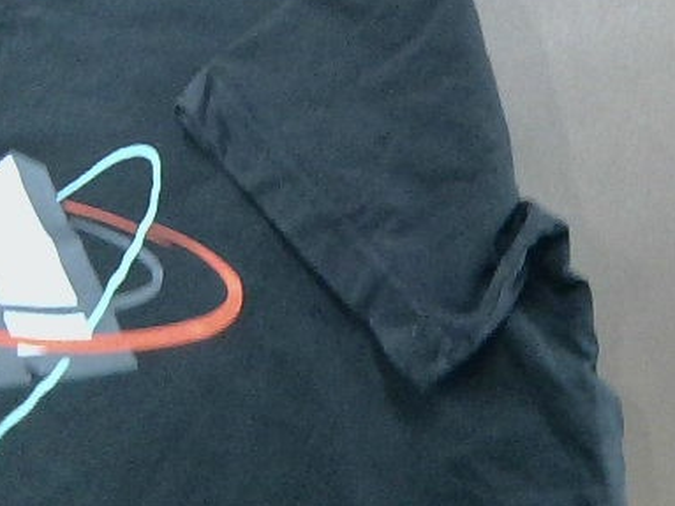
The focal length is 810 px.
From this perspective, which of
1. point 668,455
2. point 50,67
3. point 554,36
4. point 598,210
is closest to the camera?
point 668,455

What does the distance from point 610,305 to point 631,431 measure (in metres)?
0.052

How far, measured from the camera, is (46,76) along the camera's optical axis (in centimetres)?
40.7

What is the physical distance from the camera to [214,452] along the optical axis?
1.135 feet

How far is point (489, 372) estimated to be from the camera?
327 millimetres

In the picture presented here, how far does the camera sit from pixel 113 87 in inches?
15.75

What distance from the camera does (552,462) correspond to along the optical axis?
0.315m

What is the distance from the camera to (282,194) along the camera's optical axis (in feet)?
1.185

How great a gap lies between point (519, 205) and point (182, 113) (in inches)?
6.31

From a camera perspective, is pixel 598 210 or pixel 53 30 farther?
pixel 53 30

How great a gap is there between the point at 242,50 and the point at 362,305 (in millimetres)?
133

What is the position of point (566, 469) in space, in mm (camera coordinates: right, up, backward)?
(89, -85, -313)

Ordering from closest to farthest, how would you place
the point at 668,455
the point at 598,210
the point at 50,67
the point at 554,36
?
the point at 668,455 → the point at 598,210 → the point at 554,36 → the point at 50,67

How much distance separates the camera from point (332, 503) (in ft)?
1.074

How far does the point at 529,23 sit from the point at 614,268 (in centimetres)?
12.5

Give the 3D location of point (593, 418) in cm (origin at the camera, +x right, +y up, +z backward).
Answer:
(10.0, -6.5, -31.4)

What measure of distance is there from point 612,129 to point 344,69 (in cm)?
12.4

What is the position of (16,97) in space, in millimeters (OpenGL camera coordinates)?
(-156, 76, -407)

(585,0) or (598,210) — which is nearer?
(598,210)

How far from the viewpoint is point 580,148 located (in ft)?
1.182

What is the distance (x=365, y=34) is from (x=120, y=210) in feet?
0.457

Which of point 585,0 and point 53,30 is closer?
point 585,0

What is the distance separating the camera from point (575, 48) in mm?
374
